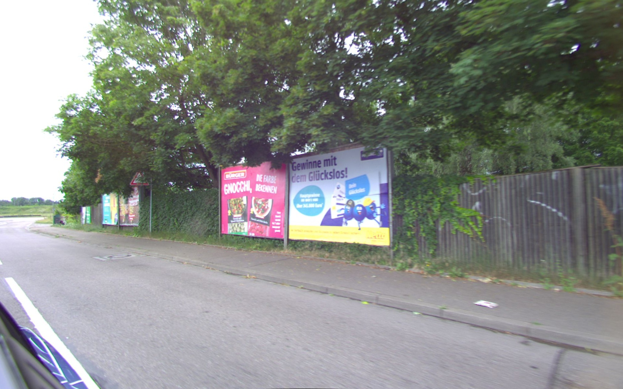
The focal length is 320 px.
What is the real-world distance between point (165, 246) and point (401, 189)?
948cm

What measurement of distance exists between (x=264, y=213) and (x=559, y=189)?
7.99 m

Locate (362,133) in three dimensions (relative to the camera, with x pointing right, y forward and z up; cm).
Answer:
(124, 714, 129)

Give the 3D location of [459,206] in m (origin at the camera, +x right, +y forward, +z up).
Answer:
(3.25, 6.87, -0.27)

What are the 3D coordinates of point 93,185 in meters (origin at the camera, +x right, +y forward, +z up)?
(-10.42, 15.87, 0.36)

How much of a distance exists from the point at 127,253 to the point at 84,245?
5992mm

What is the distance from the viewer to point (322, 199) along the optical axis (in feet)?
30.9

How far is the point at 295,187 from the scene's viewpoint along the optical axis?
10233 mm

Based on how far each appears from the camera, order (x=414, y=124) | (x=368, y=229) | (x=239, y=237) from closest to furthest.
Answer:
(x=414, y=124) < (x=368, y=229) < (x=239, y=237)

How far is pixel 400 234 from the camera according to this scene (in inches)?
299

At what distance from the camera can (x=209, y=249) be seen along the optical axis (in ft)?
37.5

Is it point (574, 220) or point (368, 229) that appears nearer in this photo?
point (574, 220)

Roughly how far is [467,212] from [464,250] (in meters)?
0.76

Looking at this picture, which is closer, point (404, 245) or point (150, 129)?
point (404, 245)

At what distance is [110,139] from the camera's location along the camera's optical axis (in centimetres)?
1378

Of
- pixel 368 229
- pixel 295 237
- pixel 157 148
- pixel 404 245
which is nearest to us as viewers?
pixel 404 245

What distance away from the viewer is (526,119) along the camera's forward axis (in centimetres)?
743

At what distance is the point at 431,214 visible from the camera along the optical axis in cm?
725

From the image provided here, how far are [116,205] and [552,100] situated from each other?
23.1 m

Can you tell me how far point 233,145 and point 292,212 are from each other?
295 cm

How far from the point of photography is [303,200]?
32.6ft

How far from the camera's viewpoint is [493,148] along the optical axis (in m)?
8.73

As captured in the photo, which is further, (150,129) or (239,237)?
(150,129)
